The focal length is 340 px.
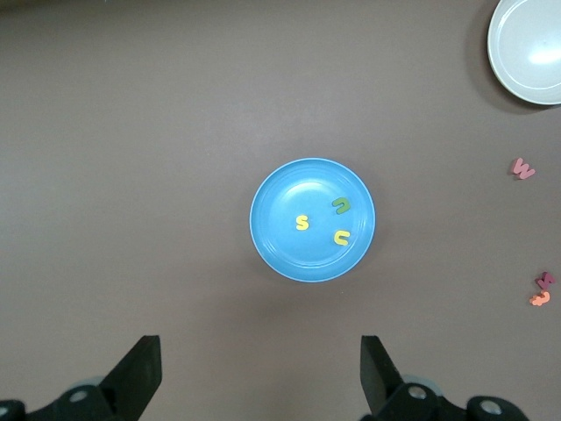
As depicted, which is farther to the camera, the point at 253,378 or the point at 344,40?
the point at 253,378

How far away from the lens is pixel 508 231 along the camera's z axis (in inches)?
21.92

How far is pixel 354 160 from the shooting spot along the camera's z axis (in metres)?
0.55

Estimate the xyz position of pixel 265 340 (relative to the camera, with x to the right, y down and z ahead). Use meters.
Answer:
(-0.031, 0.216, 0.581)

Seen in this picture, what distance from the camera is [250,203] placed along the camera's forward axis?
0.56 metres

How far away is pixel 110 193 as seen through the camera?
557 mm

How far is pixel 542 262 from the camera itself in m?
0.56

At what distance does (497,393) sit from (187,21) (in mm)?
808

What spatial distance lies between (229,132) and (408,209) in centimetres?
31.6

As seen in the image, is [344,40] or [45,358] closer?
[344,40]

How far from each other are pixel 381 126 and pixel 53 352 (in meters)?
0.68

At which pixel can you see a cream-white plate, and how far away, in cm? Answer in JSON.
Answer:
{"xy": [526, 53], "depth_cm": 52.1}

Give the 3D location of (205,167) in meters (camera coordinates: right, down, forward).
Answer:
(-0.126, -0.075, 0.551)

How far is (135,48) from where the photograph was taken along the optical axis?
53.2cm

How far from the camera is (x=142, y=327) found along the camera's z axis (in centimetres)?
58.1

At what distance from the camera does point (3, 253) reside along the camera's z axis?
0.57 m

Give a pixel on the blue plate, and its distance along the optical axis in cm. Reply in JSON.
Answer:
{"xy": [288, 194], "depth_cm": 54.7}

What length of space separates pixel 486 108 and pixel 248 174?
0.39m
